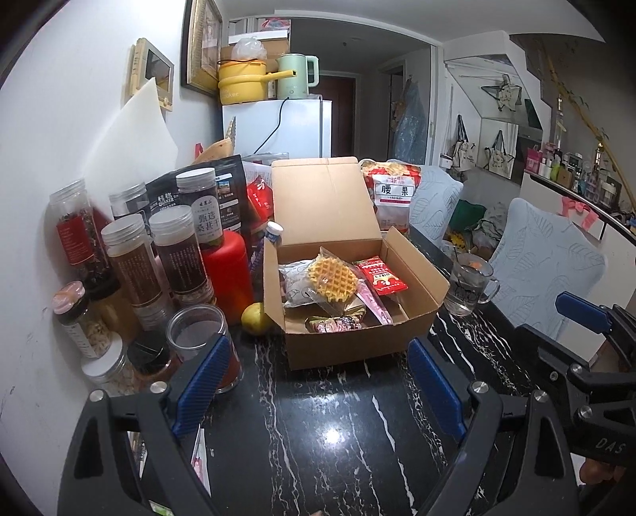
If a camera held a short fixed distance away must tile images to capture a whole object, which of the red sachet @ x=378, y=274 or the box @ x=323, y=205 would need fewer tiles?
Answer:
the red sachet
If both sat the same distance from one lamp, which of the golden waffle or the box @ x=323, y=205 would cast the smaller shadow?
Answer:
the golden waffle
